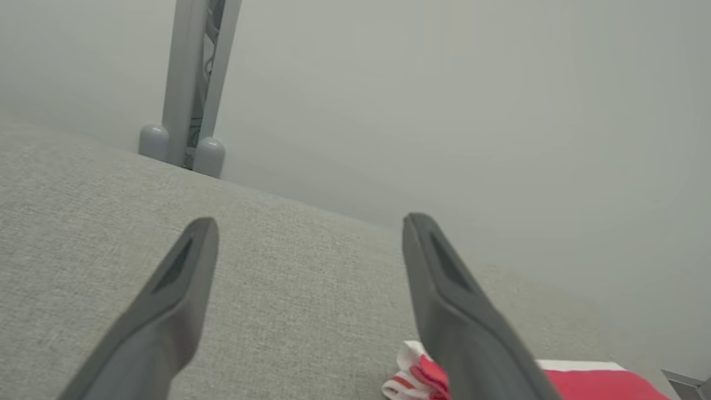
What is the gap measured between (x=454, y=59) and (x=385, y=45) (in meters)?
0.084

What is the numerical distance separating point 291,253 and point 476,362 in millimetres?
240

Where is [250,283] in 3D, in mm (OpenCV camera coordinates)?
(-62, 49, 268)

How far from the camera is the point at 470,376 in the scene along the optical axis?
7.5cm

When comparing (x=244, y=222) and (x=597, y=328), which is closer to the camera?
(x=244, y=222)

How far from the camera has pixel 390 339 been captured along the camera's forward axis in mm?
276

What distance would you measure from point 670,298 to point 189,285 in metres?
0.854

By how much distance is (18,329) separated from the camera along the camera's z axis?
18.8 cm

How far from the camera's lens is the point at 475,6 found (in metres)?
0.531

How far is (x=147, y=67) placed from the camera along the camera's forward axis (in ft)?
1.879

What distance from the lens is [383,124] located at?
61.4 centimetres

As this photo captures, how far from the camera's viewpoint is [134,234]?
10.38 inches

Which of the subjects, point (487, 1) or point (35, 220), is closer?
point (35, 220)

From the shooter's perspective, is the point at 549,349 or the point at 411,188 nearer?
the point at 549,349

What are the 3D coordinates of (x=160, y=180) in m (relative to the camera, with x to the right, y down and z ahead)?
(-0.141, -0.014, 0.319)

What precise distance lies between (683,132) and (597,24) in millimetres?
187

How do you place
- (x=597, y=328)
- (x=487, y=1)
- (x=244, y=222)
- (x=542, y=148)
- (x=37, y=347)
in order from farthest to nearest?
1. (x=542, y=148)
2. (x=487, y=1)
3. (x=597, y=328)
4. (x=244, y=222)
5. (x=37, y=347)

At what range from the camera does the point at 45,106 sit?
0.600 meters

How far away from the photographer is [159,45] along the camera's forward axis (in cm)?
55.7

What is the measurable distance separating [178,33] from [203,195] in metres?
0.325

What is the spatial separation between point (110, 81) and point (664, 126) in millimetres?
714

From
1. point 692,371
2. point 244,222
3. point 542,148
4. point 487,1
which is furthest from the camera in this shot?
point 692,371

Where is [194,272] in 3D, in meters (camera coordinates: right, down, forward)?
(-0.032, 0.014, 0.088)
